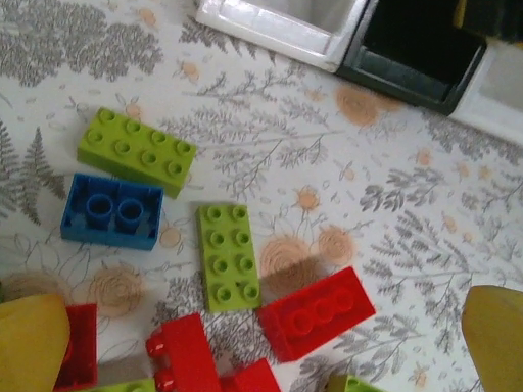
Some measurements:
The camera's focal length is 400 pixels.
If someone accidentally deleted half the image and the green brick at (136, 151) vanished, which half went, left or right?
left

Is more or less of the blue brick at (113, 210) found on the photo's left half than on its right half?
more

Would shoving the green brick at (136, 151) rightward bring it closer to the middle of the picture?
yes

